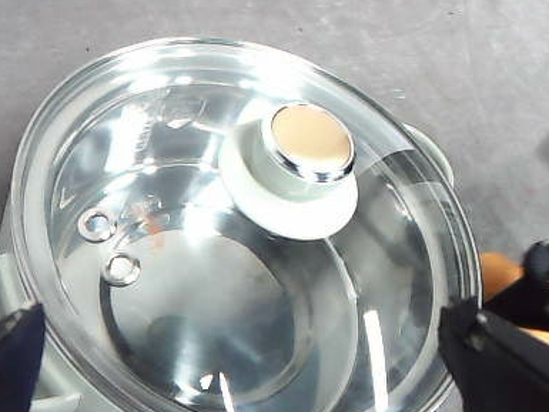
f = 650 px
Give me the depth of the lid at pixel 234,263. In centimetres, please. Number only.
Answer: 42.3
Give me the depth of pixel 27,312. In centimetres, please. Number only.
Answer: 12.1
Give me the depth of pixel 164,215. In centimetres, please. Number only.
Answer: 39.8
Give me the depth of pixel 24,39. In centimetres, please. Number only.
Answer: 51.7
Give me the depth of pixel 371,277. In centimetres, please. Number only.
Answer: 39.8
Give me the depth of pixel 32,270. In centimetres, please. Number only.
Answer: 26.5
